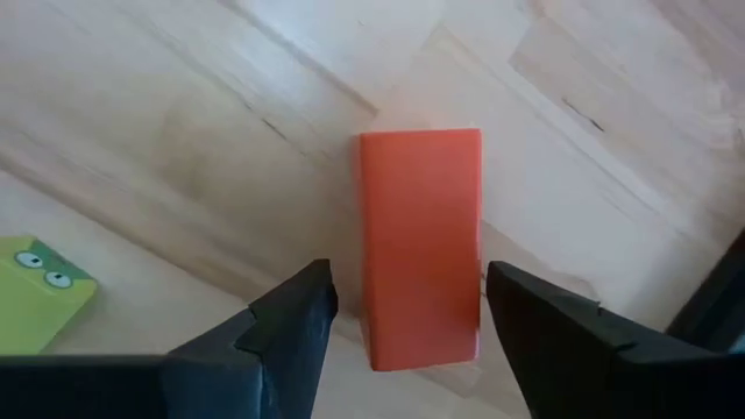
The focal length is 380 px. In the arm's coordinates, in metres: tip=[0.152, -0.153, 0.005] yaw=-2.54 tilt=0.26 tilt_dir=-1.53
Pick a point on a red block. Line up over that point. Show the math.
Red block: at (421, 246)
Where the gripper would land: (416, 274)
Gap right in the image ≈ -0.001 m
Gap up in the image ≈ 0.011 m
Image right, in the arm's axes = (cos(yaw), sin(yaw)) = (cos(-2.54), sin(-2.54)) = (-0.824, -0.566)
Image up, in the arm's axes = (-sin(yaw), cos(yaw)) = (0.566, -0.824)
Move = gap right * image right + gap up * image up = -0.001 * (-0.824, -0.566) + 0.011 * (0.566, -0.824) = (0.007, -0.008) m
Target = tip + move = (0.152, -0.153) + (0.007, -0.008) = (0.159, -0.161) m
Distance to move = sqrt(0.007^2 + (-0.008)^2) = 0.011 m
Lined up already (within 0.02 m)? 0.011 < 0.02, so yes
